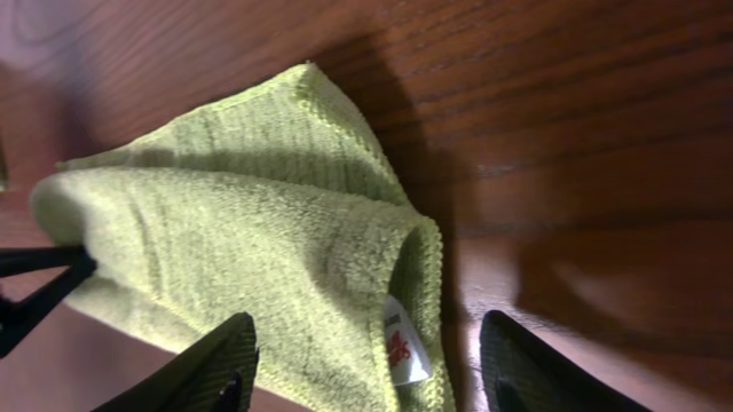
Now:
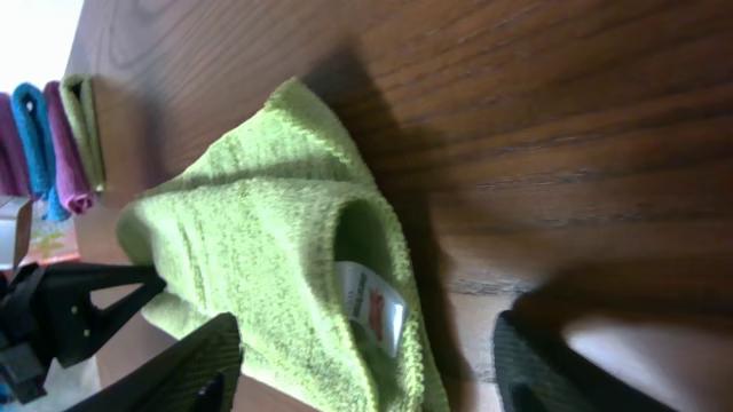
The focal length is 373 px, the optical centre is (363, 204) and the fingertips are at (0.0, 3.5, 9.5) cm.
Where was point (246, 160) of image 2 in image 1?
[225, 139]
